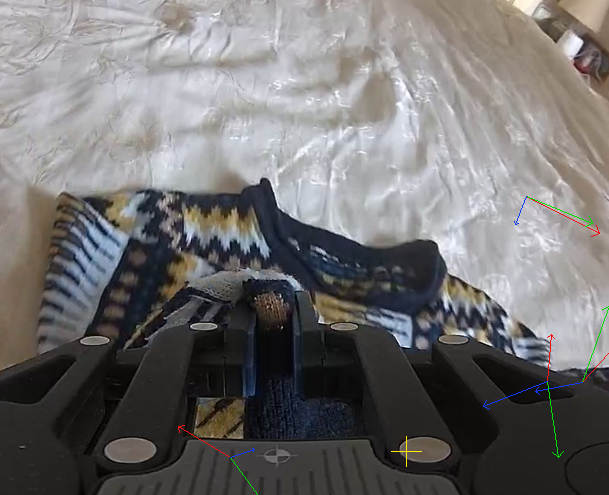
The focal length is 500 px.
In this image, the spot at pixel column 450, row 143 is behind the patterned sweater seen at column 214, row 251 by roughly 11.2 in.
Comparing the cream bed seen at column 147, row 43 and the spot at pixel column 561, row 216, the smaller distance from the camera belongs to the cream bed seen at column 147, row 43.
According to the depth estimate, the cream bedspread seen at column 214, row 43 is 21.6 in from the camera.
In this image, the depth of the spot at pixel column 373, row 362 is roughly 3.5 in.
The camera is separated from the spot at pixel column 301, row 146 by 19.7 in.
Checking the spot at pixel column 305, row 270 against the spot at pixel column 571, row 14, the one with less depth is the spot at pixel column 305, row 270.
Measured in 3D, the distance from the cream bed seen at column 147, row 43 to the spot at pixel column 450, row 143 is 16.4 in.
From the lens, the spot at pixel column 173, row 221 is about 14.3 in away.
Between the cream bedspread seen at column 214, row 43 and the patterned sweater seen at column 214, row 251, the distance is 11.9 in.
